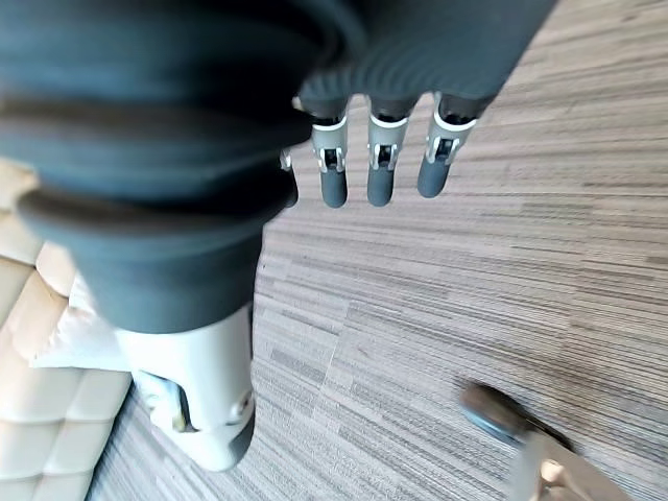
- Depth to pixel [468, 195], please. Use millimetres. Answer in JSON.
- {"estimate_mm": 709}
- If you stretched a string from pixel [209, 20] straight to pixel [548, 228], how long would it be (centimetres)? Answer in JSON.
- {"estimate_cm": 71}
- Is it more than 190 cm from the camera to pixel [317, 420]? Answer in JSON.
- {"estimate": false}
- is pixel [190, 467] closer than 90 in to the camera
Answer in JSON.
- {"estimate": true}
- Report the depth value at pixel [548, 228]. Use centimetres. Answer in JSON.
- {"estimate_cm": 60}
